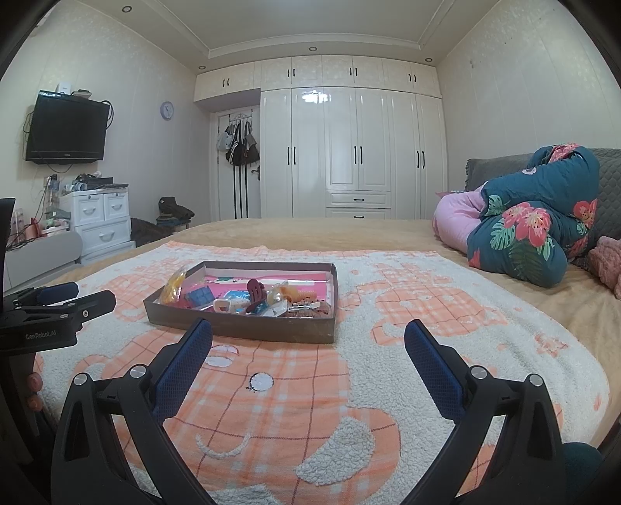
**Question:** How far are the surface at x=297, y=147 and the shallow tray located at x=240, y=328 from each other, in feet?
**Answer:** approx. 9 feet

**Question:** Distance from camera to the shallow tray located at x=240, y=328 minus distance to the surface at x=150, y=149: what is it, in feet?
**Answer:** approx. -5 feet

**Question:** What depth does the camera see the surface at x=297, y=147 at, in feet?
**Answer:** approx. 9 feet

